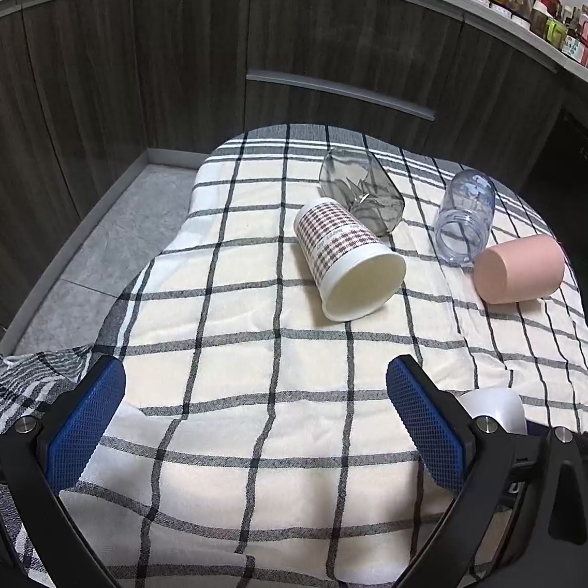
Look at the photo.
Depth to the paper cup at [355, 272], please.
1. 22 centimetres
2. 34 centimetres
1
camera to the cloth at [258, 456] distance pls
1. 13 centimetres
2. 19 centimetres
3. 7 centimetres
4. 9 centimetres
2
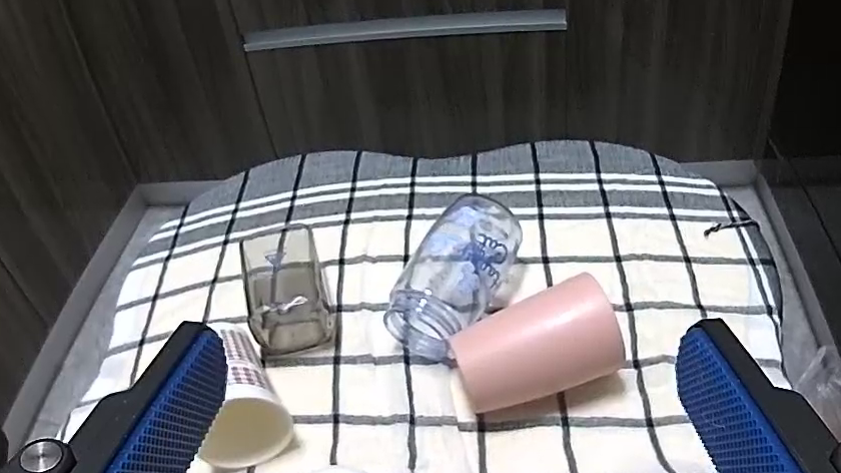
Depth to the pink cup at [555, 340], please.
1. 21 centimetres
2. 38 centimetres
2
